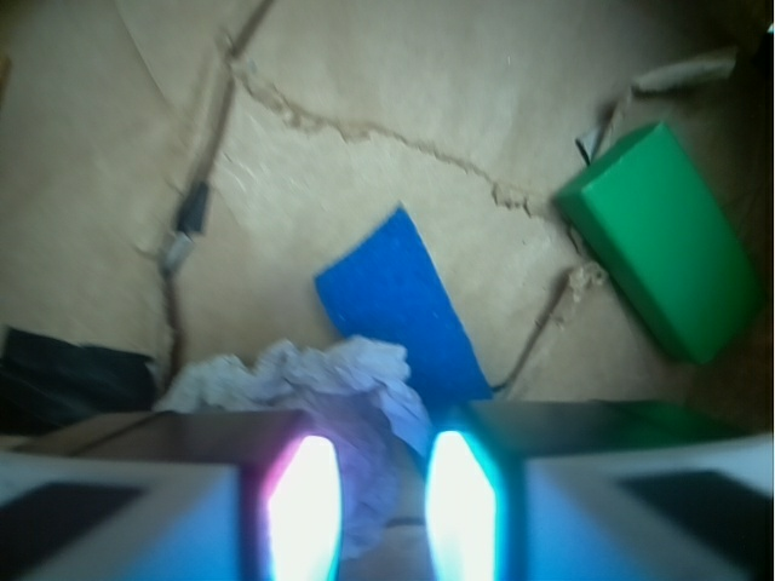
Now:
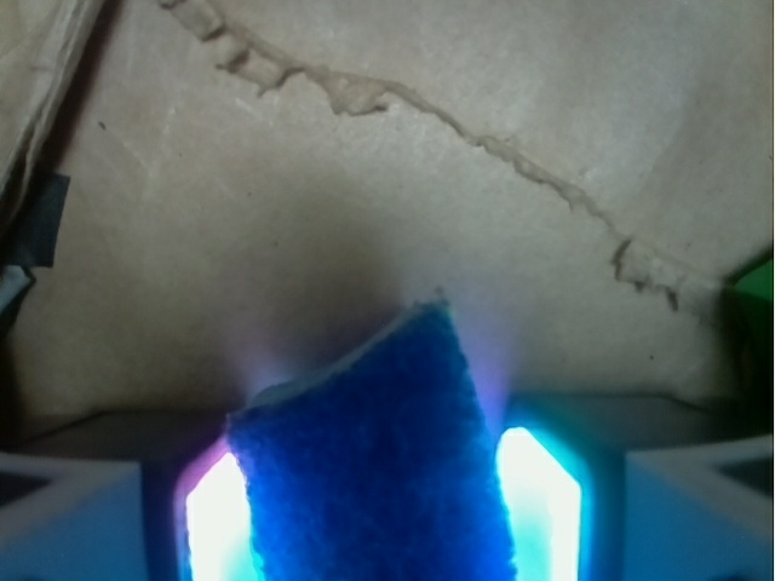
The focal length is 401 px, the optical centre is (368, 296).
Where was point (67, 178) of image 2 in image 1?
[210, 186]
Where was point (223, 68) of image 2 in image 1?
[288, 126]
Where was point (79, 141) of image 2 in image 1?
[216, 166]
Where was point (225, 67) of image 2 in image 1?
[289, 125]
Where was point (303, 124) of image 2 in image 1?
[330, 147]
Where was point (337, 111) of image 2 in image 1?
[345, 140]
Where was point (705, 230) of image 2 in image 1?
[537, 173]
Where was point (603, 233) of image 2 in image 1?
[484, 182]
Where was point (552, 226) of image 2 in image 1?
[458, 182]
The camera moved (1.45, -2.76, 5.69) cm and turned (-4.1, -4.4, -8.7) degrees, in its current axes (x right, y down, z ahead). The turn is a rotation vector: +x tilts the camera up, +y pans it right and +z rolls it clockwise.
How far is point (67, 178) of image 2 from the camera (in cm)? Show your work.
Match in image 1: (210, 186)
Lens distortion: too large to triangulate
Depth ≈ 5.6 cm
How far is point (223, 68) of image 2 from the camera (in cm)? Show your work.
Match in image 1: (288, 126)
Lens distortion: too large to triangulate
Depth ≈ 5.5 cm
